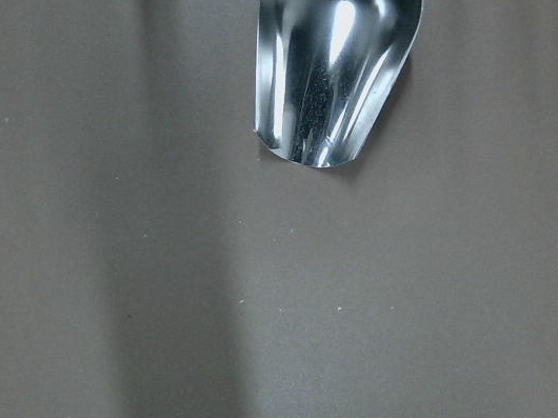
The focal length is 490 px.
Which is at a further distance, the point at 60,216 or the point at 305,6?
the point at 60,216

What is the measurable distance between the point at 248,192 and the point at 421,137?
0.398ft

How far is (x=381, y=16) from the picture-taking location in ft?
0.948

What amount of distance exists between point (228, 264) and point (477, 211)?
172 mm

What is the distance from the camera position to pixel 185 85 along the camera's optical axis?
0.327 metres

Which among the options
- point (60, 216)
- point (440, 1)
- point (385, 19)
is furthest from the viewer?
point (60, 216)

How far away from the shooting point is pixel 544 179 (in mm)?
320

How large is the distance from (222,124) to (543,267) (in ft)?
0.778

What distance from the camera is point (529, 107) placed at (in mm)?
317

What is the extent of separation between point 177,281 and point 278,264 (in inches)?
2.78

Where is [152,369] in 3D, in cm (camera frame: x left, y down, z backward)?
(8.8, 11.2, -34.3)

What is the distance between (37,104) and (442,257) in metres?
0.293

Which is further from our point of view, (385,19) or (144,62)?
(144,62)

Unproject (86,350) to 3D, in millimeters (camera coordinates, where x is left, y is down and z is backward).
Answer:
(134, 98, -344)

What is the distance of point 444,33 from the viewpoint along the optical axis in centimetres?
31.6

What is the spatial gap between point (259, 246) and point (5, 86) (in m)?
0.204

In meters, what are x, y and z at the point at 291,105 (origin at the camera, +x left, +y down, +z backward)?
(-0.008, -0.065, -0.306)

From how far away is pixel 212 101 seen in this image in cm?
32.7

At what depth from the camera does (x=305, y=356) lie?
337mm

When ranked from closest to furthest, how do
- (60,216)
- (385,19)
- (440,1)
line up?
(385,19) < (440,1) < (60,216)

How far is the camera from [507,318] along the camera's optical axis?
0.329m

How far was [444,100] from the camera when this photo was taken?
1.048ft
